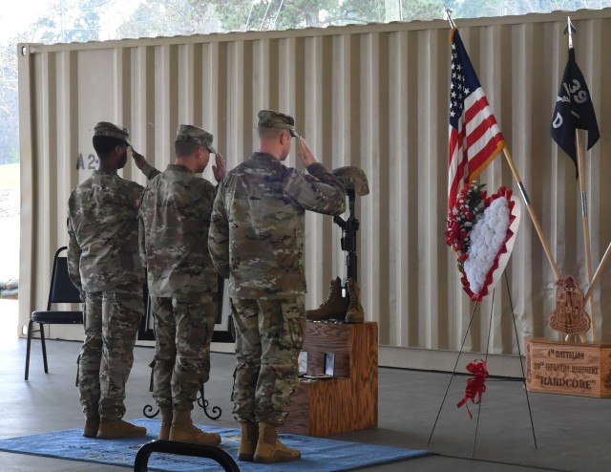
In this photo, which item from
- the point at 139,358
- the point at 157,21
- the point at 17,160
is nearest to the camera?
the point at 139,358

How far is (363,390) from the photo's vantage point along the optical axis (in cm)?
959

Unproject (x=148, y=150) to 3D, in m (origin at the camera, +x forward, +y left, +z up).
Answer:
(15.67, 1.47, 0.80)

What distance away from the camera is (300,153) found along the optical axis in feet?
27.1

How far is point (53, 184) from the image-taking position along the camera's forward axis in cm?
1650

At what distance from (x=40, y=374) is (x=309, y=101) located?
336 centimetres

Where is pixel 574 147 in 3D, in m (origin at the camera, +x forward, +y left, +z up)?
(12.10, -1.94, 0.64)

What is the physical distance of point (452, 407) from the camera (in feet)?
35.2

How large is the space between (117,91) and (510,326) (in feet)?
16.4

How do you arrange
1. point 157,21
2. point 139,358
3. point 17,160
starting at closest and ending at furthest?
point 139,358, point 157,21, point 17,160

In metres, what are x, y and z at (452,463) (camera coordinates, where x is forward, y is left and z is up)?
(8.11, -0.71, -1.10)

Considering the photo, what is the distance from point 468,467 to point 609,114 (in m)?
5.06

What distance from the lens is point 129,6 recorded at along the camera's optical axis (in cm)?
1909

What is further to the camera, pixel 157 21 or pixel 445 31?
pixel 157 21

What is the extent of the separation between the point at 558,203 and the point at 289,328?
16.8ft

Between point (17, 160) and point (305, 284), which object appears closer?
point (305, 284)

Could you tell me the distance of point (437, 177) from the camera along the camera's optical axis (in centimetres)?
1339

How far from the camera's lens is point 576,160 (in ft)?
39.8

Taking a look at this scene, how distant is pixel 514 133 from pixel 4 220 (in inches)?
707

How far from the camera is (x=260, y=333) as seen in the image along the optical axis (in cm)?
804

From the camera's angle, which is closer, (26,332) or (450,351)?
(450,351)

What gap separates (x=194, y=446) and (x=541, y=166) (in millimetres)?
9121

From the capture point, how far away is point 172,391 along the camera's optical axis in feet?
28.1
